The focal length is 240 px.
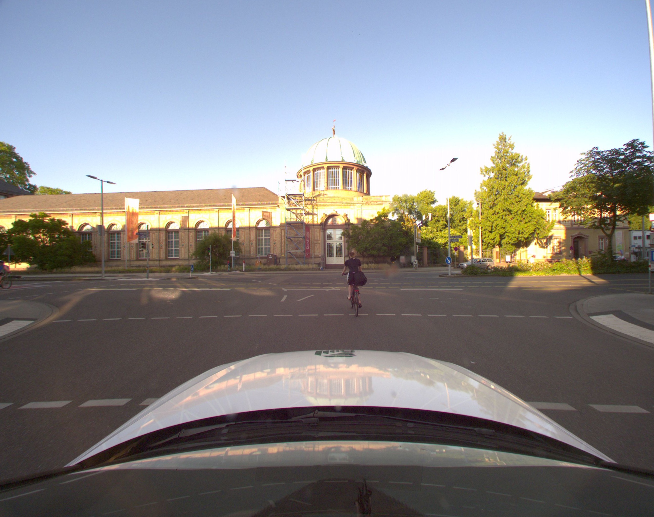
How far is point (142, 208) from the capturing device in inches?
1534

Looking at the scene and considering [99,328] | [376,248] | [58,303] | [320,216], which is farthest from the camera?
[320,216]

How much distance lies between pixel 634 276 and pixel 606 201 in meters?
5.49

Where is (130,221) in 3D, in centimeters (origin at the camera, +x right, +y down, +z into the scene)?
(-2754, -482, 3357)

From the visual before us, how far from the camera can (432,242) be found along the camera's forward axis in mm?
37347

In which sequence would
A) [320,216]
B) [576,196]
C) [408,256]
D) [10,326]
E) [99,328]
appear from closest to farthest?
1. [99,328]
2. [10,326]
3. [576,196]
4. [320,216]
5. [408,256]

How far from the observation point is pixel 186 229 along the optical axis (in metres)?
38.1

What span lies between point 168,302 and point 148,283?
32.9 ft

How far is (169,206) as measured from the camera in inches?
1523

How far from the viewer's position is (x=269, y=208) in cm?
3735

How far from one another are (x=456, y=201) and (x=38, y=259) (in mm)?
80768

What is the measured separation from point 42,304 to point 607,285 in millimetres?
26349

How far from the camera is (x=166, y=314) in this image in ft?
23.9

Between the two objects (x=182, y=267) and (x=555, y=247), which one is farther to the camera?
(x=555, y=247)

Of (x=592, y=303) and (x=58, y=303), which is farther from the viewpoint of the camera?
(x=58, y=303)

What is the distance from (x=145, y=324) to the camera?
20.8ft

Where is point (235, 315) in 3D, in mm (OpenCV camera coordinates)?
(-2708, 1627, 6874)

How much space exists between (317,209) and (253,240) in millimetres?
10865

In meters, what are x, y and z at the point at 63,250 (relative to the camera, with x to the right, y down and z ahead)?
(-38.18, -0.96, 34.82)

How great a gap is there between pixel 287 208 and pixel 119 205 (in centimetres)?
2967

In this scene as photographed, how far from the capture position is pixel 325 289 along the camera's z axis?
1240cm

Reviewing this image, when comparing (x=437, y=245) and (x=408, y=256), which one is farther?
(x=408, y=256)

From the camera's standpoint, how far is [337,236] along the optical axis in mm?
36605
